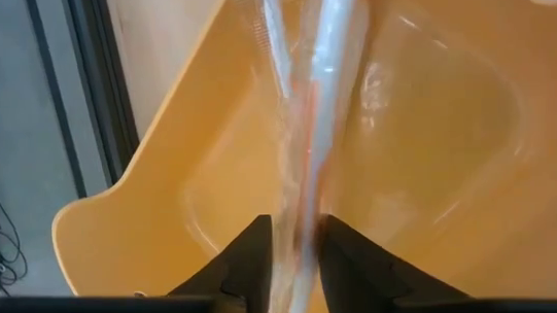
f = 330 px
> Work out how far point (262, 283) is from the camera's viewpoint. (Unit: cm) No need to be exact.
Around 7 cm.
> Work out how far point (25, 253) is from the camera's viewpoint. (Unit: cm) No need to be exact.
Around 197 cm.
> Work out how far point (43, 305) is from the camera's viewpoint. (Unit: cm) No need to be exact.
Around 3 cm.
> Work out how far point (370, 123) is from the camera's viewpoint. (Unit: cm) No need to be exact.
Around 16 cm.
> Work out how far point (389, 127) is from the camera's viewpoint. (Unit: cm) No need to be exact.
Around 16 cm.
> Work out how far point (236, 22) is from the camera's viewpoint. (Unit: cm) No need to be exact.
Around 14 cm.
